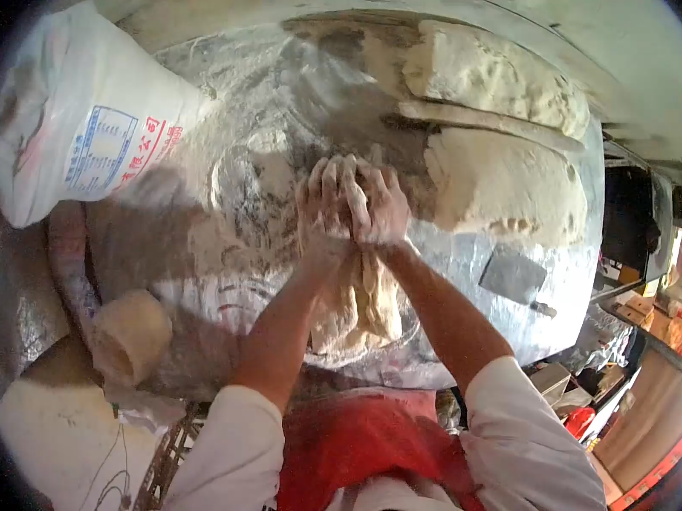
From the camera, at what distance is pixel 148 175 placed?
37.8 cm

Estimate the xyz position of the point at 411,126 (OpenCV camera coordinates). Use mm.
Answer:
(118, -223, 400)

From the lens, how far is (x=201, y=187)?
39.5cm

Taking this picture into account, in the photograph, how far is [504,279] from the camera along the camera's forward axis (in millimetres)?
483

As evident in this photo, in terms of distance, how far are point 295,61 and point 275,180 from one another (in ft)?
0.724

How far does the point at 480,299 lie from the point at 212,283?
53.7 centimetres

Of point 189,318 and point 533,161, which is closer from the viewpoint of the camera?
point 533,161

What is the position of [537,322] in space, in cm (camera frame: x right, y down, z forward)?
(50.9, 17.5, 52.5)

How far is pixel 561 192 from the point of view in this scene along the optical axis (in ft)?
1.064

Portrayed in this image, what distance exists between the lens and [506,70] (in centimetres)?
27.4

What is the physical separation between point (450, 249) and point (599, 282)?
202.3 centimetres

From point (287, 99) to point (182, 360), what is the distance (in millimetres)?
567

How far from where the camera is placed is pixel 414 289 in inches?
13.78

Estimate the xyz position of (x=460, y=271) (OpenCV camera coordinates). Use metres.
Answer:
(0.236, 0.032, 0.479)

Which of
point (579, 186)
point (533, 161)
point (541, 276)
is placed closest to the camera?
point (533, 161)

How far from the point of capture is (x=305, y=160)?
0.405m

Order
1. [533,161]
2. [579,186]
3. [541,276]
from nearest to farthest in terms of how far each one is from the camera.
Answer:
[533,161] → [579,186] → [541,276]

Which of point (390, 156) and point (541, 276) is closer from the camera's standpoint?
point (390, 156)

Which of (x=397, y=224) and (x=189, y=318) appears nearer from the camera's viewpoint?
(x=397, y=224)

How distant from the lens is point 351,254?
1.369 ft

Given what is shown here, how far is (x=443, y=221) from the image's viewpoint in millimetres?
410

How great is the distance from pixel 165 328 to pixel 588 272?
1088 millimetres

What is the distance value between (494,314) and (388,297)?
0.901ft
